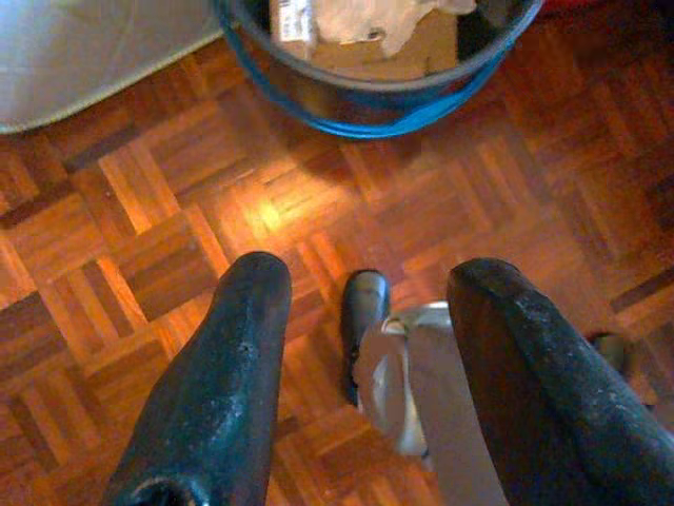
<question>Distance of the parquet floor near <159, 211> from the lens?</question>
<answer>632 mm.</answer>
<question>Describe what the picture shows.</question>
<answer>A view from above shows two dark gripper fingers over a shiny parquet floor, with a round bin holding cardboard and crumpled paper at the top and a pale padded surface in the top left corner.</answer>
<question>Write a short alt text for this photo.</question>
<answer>Two dark gripper fingers reach over a wooden floor towards a round bin with a blue rim.</answer>
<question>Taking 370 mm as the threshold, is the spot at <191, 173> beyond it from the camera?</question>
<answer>Yes.</answer>
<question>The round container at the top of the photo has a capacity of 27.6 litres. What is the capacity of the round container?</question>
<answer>27.6 litres</answer>
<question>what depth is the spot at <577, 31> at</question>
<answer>626 mm from the camera.</answer>
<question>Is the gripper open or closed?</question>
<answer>The gripper is open, with a wide gap between its two dark fingers.</answer>
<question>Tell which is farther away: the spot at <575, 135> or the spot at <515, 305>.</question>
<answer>The spot at <575, 135> sits farther back.</answer>
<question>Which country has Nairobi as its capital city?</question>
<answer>Kenya</answer>
